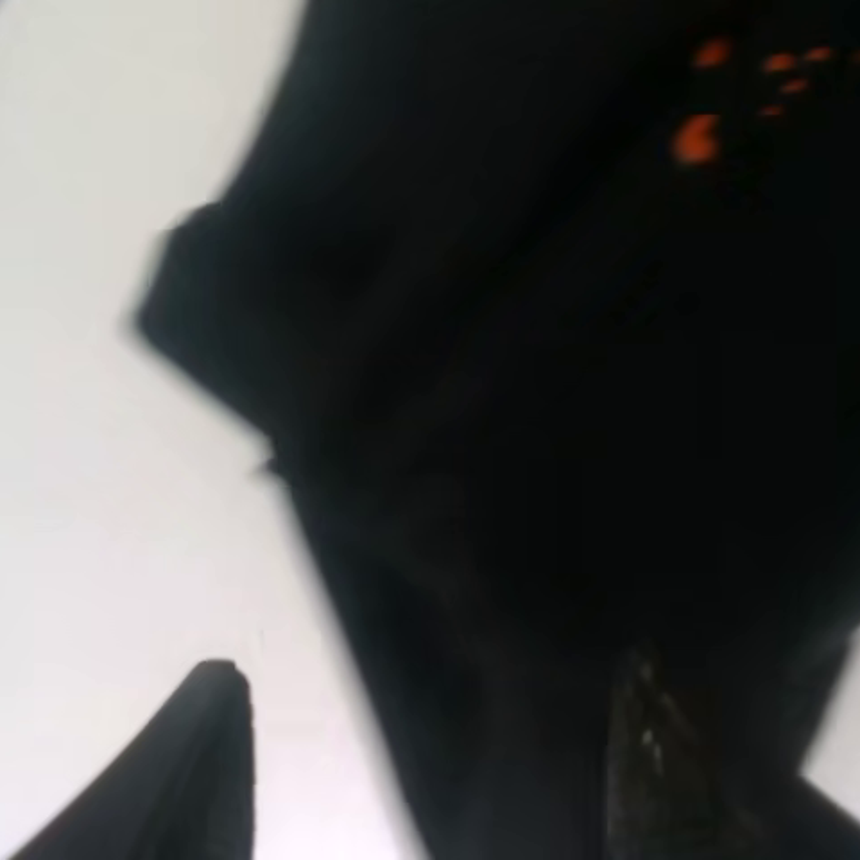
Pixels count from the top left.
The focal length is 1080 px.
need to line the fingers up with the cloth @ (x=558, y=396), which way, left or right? Right
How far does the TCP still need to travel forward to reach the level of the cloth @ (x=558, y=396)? 3.3 inches
